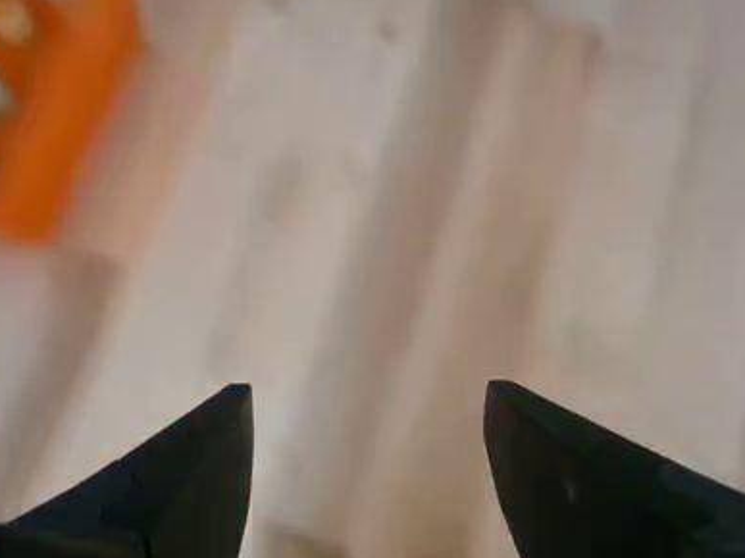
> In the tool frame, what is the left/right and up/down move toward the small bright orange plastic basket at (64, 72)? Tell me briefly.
Go 11.4 cm to the left and 5.8 cm up.
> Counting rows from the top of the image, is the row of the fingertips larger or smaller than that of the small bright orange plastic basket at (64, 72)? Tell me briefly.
The row number is larger for the fingertips.
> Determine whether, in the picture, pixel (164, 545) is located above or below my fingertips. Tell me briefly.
Pixel (164, 545) appears below the fingertips in the picture.
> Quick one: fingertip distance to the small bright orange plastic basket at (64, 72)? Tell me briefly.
I estimate 21.4 cm.
